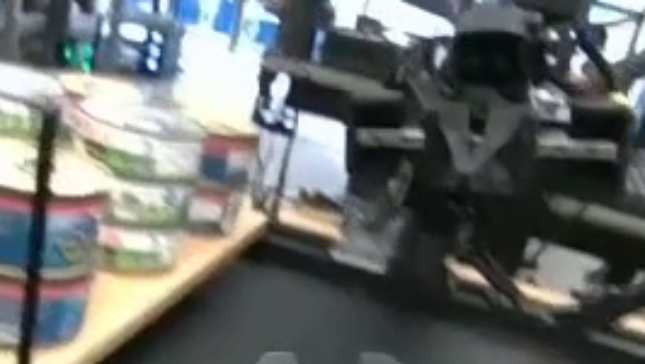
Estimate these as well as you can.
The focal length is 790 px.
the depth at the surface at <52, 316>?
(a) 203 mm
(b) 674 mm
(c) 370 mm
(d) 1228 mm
c

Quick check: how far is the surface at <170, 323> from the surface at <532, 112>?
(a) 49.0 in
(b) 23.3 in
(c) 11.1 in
c

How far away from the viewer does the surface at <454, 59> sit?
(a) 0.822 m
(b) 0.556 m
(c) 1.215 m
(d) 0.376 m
b

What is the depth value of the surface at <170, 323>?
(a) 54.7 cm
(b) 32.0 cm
a

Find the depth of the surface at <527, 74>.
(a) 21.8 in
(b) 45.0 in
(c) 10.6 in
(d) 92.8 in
a

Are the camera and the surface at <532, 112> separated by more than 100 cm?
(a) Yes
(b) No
b

